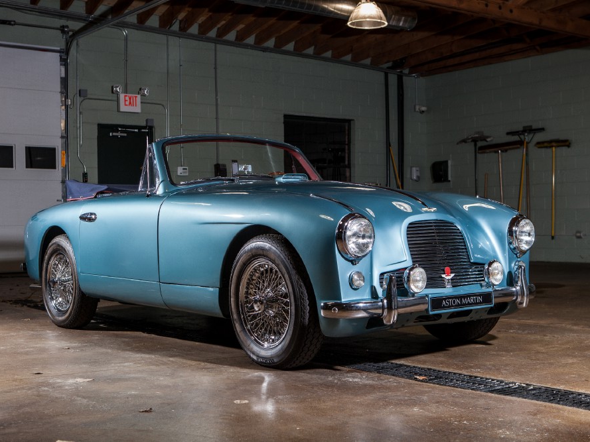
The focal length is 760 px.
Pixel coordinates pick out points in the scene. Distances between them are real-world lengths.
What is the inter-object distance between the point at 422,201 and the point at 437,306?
2.02 ft

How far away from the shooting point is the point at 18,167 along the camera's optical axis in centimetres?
1099

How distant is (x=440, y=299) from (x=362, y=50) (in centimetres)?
1175

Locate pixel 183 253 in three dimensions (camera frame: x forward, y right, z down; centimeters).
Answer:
(414, -61, 18)

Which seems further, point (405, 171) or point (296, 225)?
point (405, 171)

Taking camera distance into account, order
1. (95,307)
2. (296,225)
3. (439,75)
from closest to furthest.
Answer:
(296,225) < (95,307) < (439,75)

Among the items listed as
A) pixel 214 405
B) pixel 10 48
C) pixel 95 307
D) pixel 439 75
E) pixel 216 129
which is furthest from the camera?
pixel 439 75

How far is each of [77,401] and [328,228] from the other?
4.19ft

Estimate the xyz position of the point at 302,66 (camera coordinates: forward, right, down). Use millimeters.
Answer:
(14546, 154, -2979)

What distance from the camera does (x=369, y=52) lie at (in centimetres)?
1461

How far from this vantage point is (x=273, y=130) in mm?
14133

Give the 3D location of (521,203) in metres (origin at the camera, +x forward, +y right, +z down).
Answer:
(14.17, 4.27, -0.33)

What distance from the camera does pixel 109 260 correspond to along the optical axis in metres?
4.74

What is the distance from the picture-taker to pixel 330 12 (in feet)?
35.6

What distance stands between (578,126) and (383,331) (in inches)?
387

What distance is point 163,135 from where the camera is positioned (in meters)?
12.8

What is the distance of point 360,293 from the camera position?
3.39 m

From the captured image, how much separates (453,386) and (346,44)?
11752mm

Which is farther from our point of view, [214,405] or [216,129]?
[216,129]

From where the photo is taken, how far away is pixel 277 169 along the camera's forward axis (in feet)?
16.4

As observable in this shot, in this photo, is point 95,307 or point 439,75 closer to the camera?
point 95,307

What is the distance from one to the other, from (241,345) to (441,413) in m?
1.43

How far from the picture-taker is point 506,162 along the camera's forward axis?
48.0 ft
